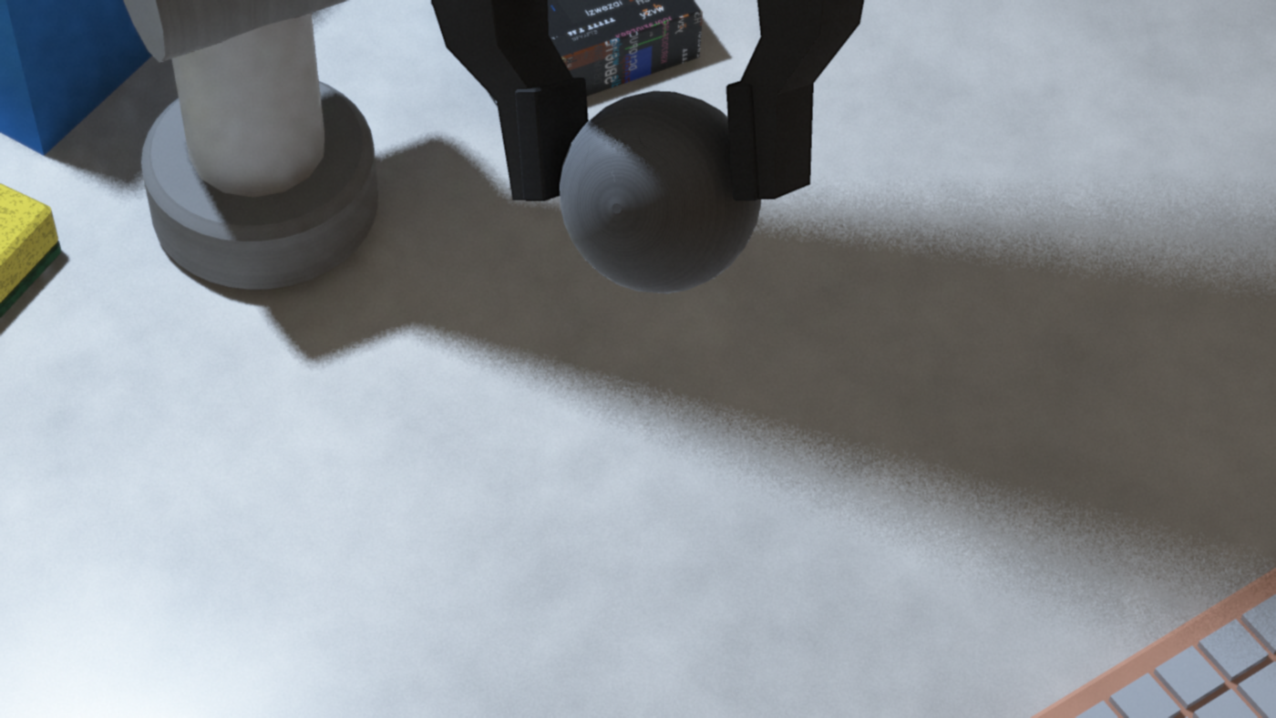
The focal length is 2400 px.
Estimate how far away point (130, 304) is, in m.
0.879
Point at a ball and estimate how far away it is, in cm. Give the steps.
Pixel: (655, 193)
Endpoints: (617, 101), (693, 286)
Apparent span = sqrt((693 - 617)^2 + (286 - 101)^2) = 200 px
Physical span ≈ 4.2 cm
Distance = focal length * physical span / apparent span = 2400 * 4.2 / 200 = 50.4 cm
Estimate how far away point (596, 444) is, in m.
0.847
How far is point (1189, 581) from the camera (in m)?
0.819
